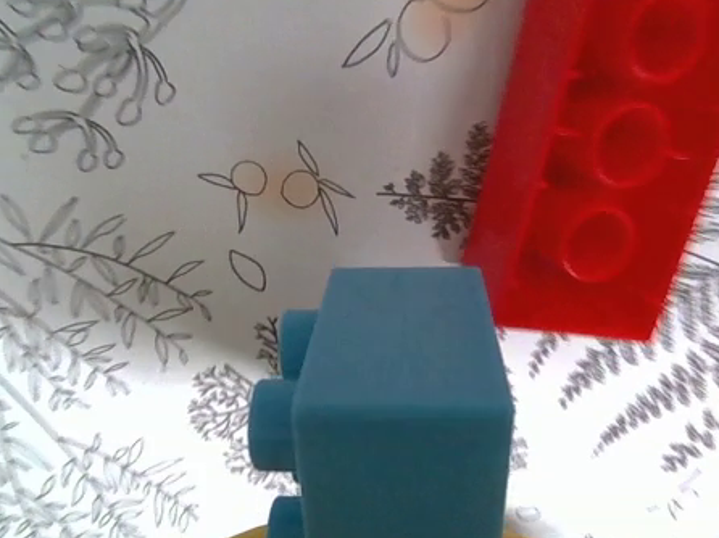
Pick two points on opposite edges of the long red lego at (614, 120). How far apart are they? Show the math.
True size ~ 3.6 cm
Edges: (509, 80), (717, 159)
Size in the image = sqrt((717 - 509)**2 + (159 - 80)**2) = 222 px
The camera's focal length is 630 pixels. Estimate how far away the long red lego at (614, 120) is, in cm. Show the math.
Distance from the camera = focal length * true size / size in the image = 630 * 3.6 / 222 = 10.2 cm
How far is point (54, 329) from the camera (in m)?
0.112
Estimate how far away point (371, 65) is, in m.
0.105
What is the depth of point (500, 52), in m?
0.108
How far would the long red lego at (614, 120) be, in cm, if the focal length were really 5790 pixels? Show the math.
Distance from the camera = focal length * true size / size in the image = 5790 * 3.6 / 222 = 93.9 cm
